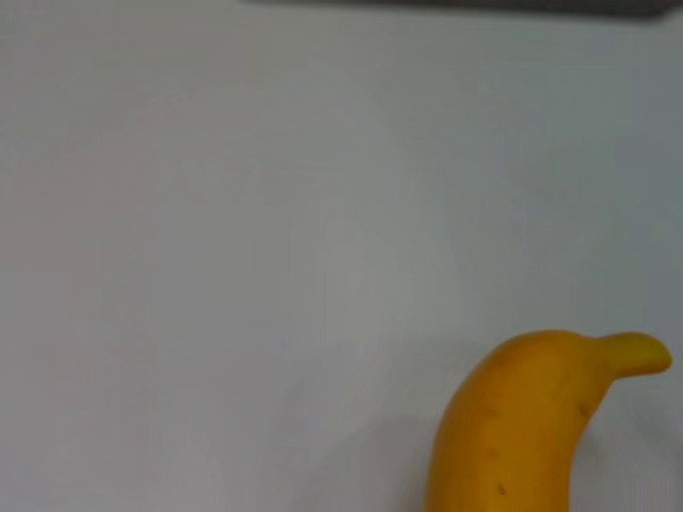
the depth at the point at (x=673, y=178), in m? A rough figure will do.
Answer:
0.39
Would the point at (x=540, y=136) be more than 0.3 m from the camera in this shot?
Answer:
Yes.
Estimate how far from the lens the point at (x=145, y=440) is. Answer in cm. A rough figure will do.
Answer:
25
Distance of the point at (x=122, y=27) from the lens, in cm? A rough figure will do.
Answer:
41
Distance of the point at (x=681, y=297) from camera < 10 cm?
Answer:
No.
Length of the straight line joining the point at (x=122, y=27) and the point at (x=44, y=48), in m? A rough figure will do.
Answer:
0.05
